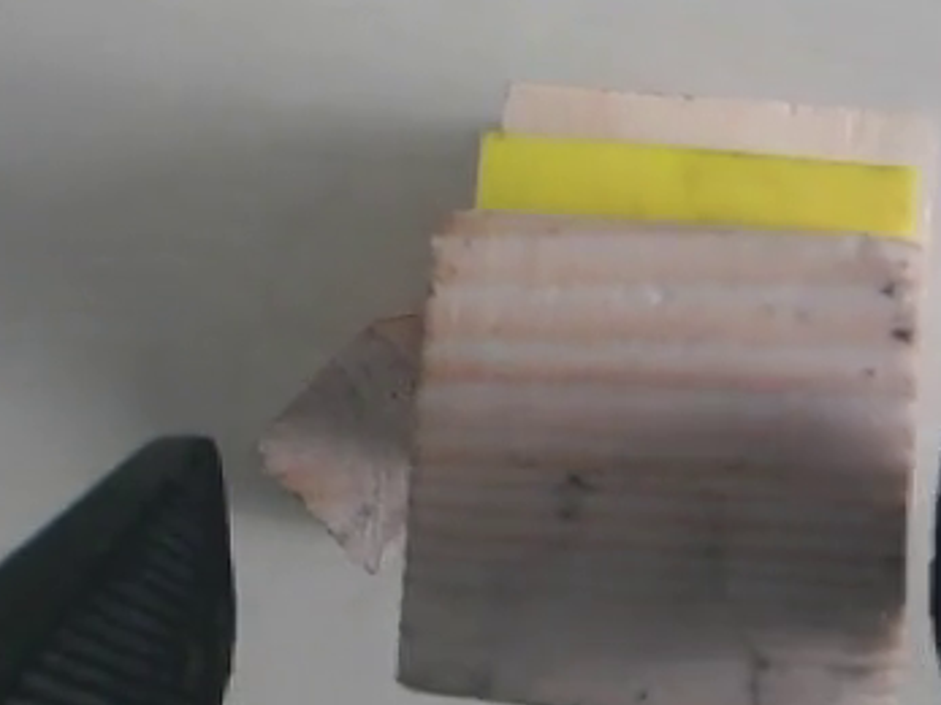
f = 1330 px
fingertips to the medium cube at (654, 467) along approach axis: 1.3 centimetres
